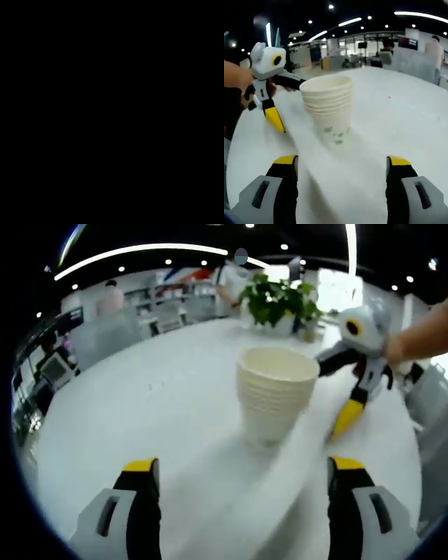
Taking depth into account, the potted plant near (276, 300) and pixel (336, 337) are sixty-one centimetres apart.
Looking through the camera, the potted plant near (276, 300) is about forty-eight centimetres away.
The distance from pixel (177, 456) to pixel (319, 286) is five hundred seventy-five centimetres.
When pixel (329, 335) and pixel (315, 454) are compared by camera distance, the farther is pixel (329, 335).
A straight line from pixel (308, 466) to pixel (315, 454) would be two centimetres long.
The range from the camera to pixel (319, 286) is three hundred forty-six centimetres.
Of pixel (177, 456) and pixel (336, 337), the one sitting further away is pixel (336, 337).
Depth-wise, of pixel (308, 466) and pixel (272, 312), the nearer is pixel (308, 466).
